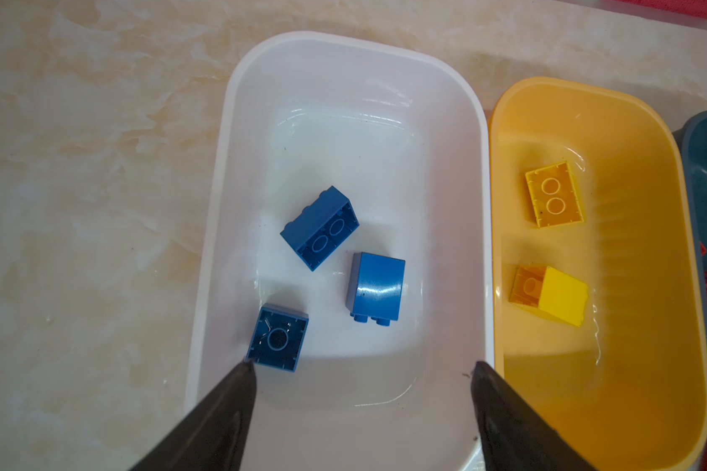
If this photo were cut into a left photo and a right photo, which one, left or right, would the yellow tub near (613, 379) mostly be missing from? left
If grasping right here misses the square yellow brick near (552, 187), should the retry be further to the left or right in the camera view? right
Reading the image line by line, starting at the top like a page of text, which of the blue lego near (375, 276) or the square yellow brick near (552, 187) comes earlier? the square yellow brick
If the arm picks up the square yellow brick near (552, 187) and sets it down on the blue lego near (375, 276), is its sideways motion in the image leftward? yes
